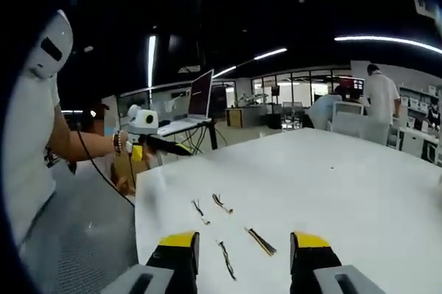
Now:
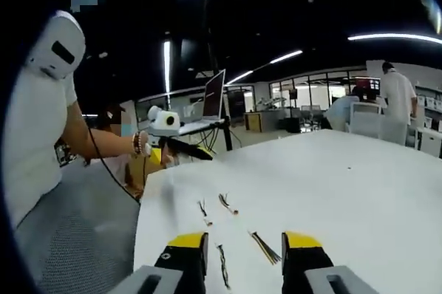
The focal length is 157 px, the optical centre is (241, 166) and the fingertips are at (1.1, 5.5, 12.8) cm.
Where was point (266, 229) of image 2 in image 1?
[260, 225]
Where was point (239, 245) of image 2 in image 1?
[238, 241]
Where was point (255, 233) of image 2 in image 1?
[251, 229]
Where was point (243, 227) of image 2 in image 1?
[240, 224]
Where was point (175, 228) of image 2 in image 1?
[172, 228]
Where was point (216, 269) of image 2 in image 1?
[220, 264]
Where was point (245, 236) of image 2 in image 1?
[242, 233]
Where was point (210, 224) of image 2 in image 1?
[208, 223]
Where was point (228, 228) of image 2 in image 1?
[225, 226]
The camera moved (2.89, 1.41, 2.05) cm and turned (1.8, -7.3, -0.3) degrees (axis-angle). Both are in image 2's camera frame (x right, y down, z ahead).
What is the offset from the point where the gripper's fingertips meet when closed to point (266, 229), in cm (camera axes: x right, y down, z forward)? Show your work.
Same point in image 1: (260, 225)
Lens distortion: small
Corrected for the turn = (260, 225) rotated by (-1.8, 7.3, 0.3) degrees = (281, 232)
Parallax in x = 281 - 266 = 15 px
Pixels from centre = 281 - 241 = 40 px
Depth = (focal length * move right - pixels from centre * move ahead) / parallax = (157 * 2.89 - 40 * 2.05) / 15 = (453.73 - 82) / 15 = 371.73 / 15 = 24.8 cm
Right of the camera ~ 4.2 cm
Down from the camera ~ 10.7 cm
Offset = (right, down, depth) - fingertips = (4.2, 10.7, 24.8) - (1.1, 5.5, 12.8) = (3.1, 5.2, 12.0) cm
Between the fingers? no
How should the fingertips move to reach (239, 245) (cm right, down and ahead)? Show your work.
Same point in image 1: (238, 241)
Lens distortion: small
Corrected for the turn = (238, 241) rotated by (-1.8, 7.3, 0.3) degrees = (258, 248)
Parallax in x = 258 - 239 = 19 px
Pixels from centre = 258 - 241 = 17 px
Depth = (focal length * move right - pixels from centre * move ahead) / parallax = (157 * 2.89 - 17 * 2.05) / 19 = (453.73 - 34.85) / 19 = 418.88 / 19 = 22.0 cm
Right of the camera ~ -0.4 cm
Down from the camera ~ 12.2 cm
Offset = (right, down, depth) - fingertips = (-0.4, 12.2, 22.0) - (1.1, 5.5, 12.8) = (-1.5, 6.7, 9.2) cm
Between the fingers? no
